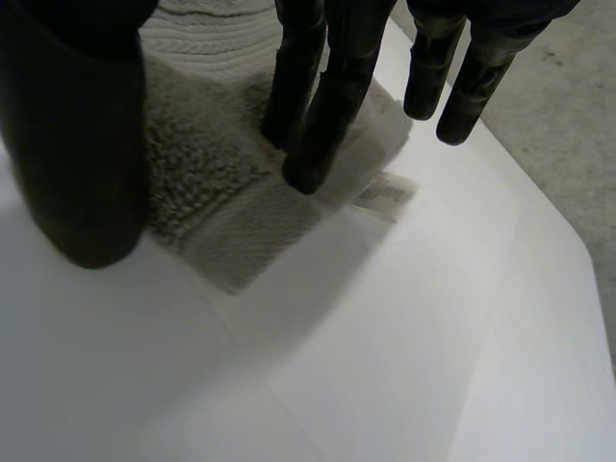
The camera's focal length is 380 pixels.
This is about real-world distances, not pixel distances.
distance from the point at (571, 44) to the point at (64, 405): 603 mm
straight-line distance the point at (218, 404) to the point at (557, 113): 558 mm
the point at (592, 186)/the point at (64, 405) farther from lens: the point at (592, 186)
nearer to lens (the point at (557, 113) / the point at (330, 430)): the point at (330, 430)
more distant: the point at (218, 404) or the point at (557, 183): the point at (557, 183)
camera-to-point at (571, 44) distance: 464 mm
